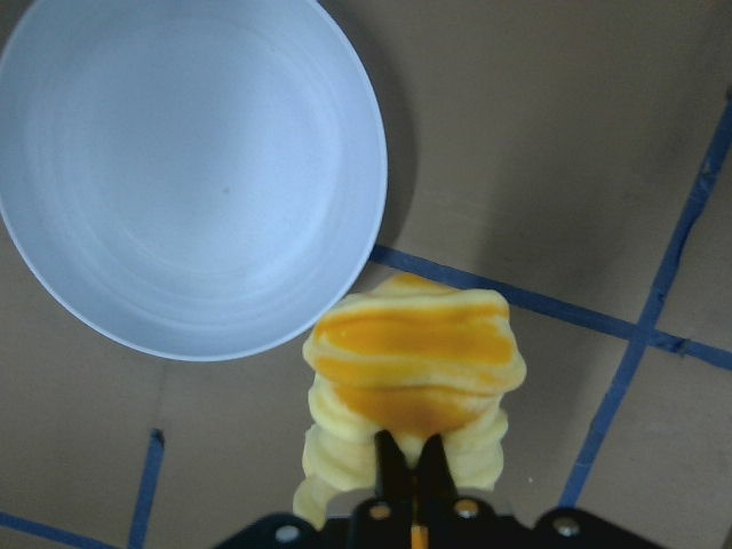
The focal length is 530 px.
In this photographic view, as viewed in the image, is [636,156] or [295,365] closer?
[636,156]

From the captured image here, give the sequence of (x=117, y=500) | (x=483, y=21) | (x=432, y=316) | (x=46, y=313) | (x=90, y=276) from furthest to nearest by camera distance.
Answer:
(x=117, y=500)
(x=46, y=313)
(x=90, y=276)
(x=483, y=21)
(x=432, y=316)

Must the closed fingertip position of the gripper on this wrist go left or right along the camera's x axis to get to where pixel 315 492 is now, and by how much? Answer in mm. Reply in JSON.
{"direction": "left", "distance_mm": 28}

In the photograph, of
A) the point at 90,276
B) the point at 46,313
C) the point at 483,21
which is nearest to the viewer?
the point at 483,21

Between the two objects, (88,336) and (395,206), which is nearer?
(395,206)

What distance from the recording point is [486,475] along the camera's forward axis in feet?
0.515

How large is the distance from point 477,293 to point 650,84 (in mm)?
183

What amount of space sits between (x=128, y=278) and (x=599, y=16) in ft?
0.911

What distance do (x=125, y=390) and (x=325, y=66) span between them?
217 mm

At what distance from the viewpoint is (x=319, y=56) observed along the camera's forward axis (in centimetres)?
25.7

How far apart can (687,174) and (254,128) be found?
224 millimetres

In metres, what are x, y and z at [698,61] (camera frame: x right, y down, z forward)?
(0.163, -0.105, 0.261)

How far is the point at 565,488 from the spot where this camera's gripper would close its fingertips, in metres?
0.199

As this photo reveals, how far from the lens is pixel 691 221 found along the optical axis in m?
0.277

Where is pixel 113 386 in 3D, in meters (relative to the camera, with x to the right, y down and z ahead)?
(-0.151, 0.066, 0.315)

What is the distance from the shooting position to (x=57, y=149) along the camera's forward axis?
0.907 ft

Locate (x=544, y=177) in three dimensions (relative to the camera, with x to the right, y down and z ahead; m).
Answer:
(0.092, -0.050, 0.276)

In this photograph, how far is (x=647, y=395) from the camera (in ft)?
0.981

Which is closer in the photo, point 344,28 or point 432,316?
point 432,316

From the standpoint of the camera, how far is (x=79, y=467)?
1.075ft

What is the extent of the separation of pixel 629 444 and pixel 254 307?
0.228 metres

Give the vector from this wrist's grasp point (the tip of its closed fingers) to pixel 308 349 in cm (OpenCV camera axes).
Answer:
(-3.0, -3.5, 0.3)

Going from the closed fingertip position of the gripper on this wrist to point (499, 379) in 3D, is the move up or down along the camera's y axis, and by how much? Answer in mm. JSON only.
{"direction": "up", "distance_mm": 28}

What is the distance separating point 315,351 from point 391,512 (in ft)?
0.183

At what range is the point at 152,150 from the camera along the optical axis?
27.7 centimetres

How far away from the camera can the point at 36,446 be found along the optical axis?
12.84 inches

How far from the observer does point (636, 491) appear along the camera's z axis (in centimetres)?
31.2
